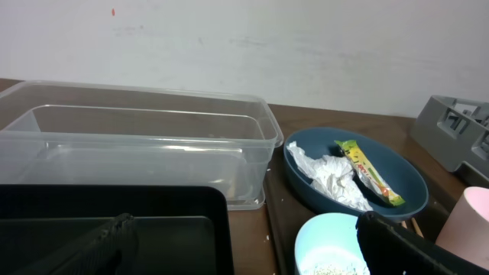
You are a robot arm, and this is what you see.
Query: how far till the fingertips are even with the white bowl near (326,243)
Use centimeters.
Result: Close to 12.0 cm.
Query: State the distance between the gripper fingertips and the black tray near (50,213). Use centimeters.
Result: Something like 27.2 cm.
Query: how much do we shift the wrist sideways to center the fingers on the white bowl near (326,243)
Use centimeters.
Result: Roughly 8.7 cm to the right for the white bowl near (326,243).
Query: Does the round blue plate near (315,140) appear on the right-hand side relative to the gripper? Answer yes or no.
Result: yes
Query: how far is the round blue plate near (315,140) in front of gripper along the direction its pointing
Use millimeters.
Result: Looks like 317 mm.
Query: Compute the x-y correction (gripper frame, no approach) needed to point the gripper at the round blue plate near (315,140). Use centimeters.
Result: In the gripper frame, pointing the fingers straight at the round blue plate near (315,140) calls for a shift of 12.0 cm to the right and 12.2 cm down.
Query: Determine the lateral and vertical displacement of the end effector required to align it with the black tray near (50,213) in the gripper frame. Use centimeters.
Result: In the gripper's own frame, pointing the fingers straight at the black tray near (50,213) calls for a shift of 21.0 cm to the left and 11.6 cm down.
